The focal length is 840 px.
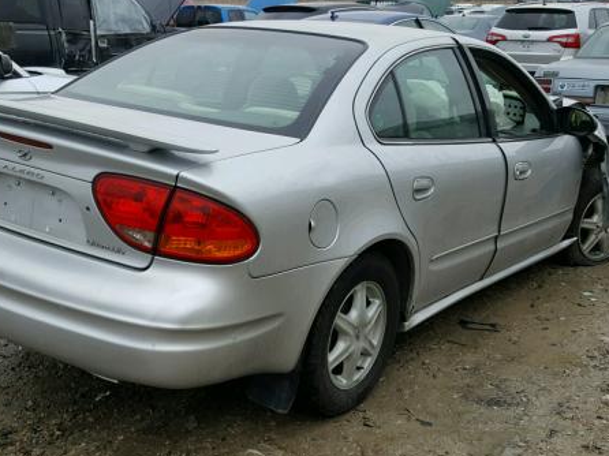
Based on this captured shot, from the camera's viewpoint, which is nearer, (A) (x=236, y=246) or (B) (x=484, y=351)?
(A) (x=236, y=246)

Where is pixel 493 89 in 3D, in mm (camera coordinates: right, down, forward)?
(983, -721, 4435)

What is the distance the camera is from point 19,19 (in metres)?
10.0

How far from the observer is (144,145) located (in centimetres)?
265

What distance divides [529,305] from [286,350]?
2368 millimetres

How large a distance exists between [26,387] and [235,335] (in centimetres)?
133

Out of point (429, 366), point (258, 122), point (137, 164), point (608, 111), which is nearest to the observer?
point (137, 164)

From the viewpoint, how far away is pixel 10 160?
9.74ft

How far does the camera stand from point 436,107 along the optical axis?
12.5 ft

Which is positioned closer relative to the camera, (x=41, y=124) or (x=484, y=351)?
(x=41, y=124)

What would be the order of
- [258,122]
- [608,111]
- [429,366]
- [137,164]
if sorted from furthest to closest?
[608,111] > [429,366] > [258,122] > [137,164]

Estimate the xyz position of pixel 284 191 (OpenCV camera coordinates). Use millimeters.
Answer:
(-67, -121, 2812)

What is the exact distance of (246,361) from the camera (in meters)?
2.81

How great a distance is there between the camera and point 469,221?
386 cm

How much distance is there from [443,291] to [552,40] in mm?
10109

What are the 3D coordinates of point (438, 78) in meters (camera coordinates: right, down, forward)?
(0.62, -0.69, 3.91)

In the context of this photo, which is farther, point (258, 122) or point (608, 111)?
point (608, 111)

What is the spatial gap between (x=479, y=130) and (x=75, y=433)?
2.30m

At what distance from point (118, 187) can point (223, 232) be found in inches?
15.0

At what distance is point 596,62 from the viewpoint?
28.1ft

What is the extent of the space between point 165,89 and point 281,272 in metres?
1.19

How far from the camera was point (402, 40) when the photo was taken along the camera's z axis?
3734 mm

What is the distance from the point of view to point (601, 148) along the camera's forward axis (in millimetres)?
5069
